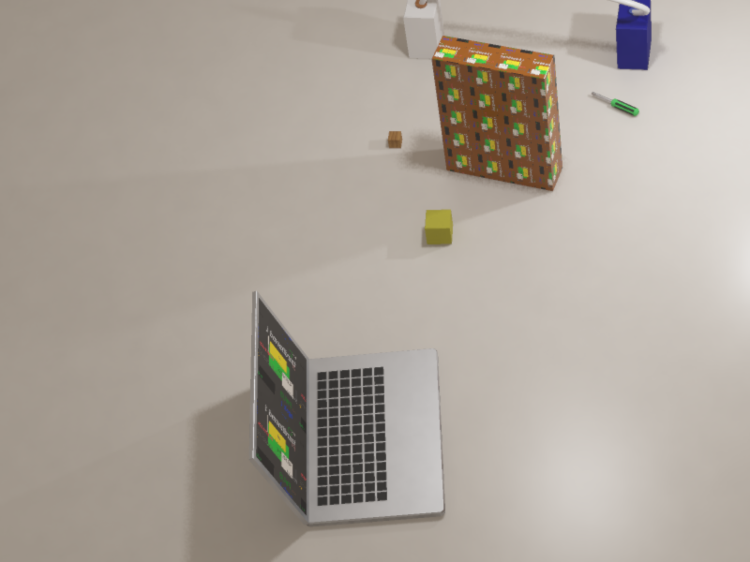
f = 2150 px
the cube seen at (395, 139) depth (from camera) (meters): 3.86
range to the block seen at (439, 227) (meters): 3.69
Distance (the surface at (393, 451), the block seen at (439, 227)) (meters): 0.45
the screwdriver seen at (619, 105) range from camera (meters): 3.86
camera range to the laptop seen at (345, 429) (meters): 3.49
